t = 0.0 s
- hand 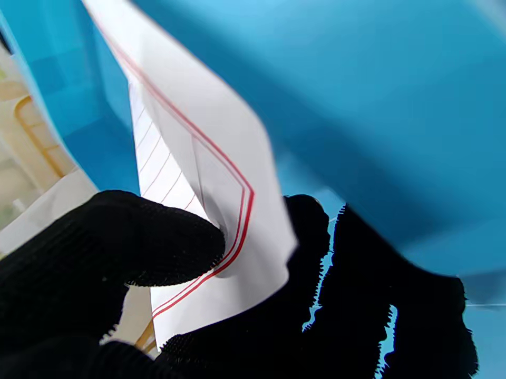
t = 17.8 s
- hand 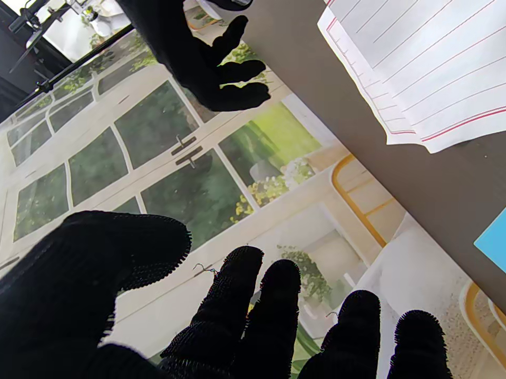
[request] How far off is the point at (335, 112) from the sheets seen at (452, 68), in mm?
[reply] They're about 307 mm apart.
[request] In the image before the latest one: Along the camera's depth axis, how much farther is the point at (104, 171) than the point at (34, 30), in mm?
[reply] Estimated 97 mm.
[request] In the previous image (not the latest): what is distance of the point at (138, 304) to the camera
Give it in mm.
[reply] That's 523 mm.
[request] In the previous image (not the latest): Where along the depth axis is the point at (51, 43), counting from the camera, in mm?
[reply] That's 204 mm.
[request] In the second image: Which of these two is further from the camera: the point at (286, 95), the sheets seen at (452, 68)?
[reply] The point at (286, 95) lies farther out.
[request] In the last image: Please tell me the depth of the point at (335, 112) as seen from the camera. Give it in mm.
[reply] Around 517 mm.
